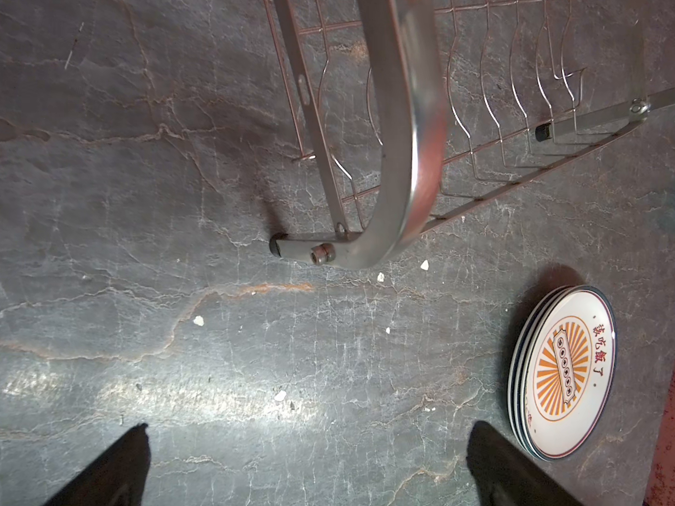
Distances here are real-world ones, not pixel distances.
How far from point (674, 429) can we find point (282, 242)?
2.659 feet

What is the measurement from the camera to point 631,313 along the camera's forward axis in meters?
0.500

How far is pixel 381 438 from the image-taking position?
0.280 m

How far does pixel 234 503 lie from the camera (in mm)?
217

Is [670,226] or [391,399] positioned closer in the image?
[391,399]

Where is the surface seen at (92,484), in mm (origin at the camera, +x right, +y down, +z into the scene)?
(-55, 48, 66)

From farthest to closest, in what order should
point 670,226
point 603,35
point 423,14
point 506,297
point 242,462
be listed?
1. point 670,226
2. point 603,35
3. point 506,297
4. point 242,462
5. point 423,14

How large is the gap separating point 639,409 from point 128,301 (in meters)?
0.718

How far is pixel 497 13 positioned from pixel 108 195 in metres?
0.357

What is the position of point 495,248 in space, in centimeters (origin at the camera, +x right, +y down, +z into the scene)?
(15.5, -0.4, 33.8)

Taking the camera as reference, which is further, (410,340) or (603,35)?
(603,35)

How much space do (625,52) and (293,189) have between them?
47.7cm

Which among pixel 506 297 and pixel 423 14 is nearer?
pixel 423 14

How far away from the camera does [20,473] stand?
15.5 cm

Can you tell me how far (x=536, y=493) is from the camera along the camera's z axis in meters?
0.071

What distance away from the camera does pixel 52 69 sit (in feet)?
0.502

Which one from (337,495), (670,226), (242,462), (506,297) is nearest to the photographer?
(242,462)

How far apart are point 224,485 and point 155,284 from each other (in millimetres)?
138

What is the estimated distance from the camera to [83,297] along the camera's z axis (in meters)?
0.165

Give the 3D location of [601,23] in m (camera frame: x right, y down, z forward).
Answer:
(0.301, -0.246, 0.404)

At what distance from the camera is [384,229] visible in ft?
0.335

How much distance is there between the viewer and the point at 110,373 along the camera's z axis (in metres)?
0.174

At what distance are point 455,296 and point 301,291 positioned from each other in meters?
0.159
